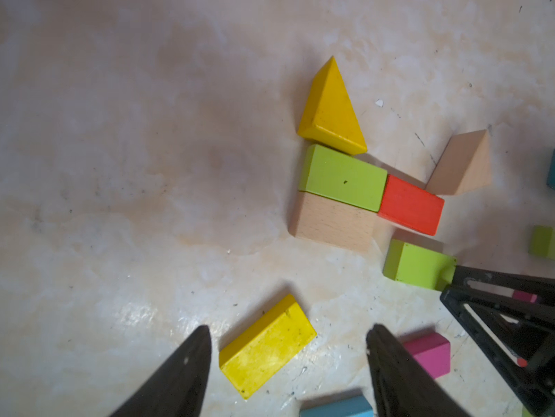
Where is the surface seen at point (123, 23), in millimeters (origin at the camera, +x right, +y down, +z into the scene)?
(-85, -96, 133)

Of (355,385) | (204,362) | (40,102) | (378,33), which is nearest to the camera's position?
(204,362)

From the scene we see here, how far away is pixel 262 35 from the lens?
15.2 cm

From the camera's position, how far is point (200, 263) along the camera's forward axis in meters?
0.154

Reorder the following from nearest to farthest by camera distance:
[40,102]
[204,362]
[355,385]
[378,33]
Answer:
[204,362], [40,102], [378,33], [355,385]

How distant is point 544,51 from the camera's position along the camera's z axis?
222 millimetres

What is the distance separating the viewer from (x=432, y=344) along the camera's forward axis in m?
0.197

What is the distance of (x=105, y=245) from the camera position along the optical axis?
0.459 feet

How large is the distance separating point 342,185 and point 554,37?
293 mm

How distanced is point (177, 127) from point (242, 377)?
0.152 metres

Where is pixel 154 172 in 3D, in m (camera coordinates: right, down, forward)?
(-0.073, -0.020, 0.143)

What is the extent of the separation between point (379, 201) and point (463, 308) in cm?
10.1

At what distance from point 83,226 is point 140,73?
8.7 centimetres

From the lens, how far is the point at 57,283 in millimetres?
135

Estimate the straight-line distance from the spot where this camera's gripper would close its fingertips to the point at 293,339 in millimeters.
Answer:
72

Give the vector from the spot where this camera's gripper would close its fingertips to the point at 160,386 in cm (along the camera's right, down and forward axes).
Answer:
(-3.7, -0.4, -2.9)

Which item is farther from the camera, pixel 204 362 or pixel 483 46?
pixel 483 46

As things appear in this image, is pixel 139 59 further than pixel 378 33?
No

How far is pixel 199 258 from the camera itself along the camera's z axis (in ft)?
0.503

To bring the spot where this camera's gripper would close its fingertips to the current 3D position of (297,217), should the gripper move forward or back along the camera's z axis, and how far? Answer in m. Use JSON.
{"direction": "forward", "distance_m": 0.061}

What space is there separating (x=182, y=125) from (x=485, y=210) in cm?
27.4

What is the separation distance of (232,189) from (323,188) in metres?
0.060

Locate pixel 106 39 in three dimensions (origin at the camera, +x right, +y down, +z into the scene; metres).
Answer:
(-0.093, -0.087, 0.132)

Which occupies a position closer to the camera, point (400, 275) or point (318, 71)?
point (318, 71)

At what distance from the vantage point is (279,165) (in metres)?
0.162

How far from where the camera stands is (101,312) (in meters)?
0.142

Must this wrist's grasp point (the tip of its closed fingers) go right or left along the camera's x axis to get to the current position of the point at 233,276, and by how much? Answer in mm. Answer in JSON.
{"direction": "left", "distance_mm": 34}
